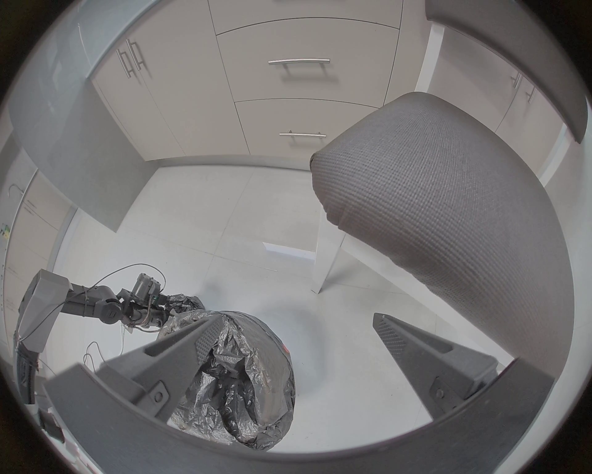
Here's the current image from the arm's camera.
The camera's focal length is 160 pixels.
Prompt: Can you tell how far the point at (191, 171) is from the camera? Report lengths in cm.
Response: 76 centimetres

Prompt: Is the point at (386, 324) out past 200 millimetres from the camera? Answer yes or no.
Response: No

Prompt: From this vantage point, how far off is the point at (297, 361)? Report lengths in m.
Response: 0.38 metres

